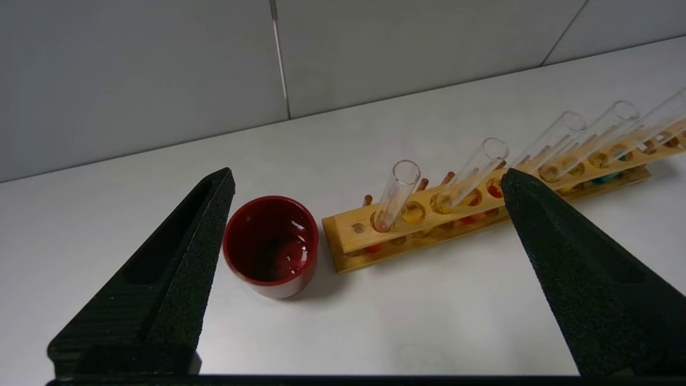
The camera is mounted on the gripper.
The surface at column 110, row 324 lies at roughly 6.5 cm from the camera.
Checking the surface at column 616, row 146 against the surface at column 180, row 233, the one with less depth is the surface at column 180, row 233.
The surface at column 625, row 316 appears at a camera distance of 6.8 cm.
Of the surface at column 612, row 133 and the surface at column 232, row 128, the one in front from the camera's view is the surface at column 612, row 133.
